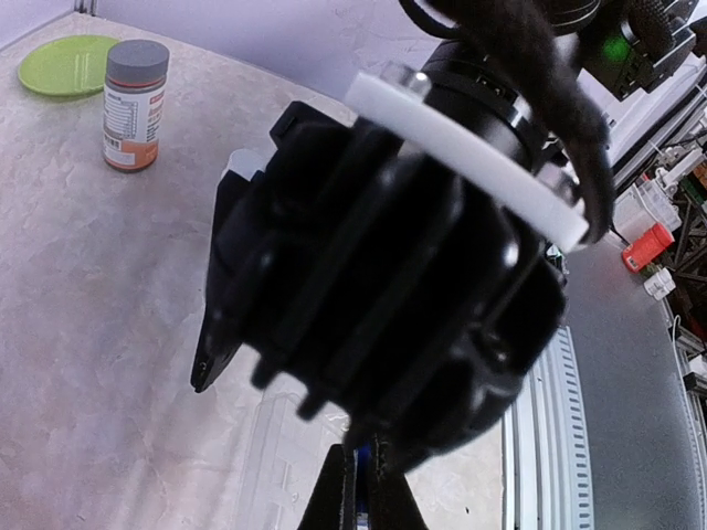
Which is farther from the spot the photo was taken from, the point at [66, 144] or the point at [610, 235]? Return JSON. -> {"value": "point at [610, 235]"}
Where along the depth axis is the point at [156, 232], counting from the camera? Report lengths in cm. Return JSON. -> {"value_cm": 28.5}
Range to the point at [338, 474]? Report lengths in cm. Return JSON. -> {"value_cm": 7.7}
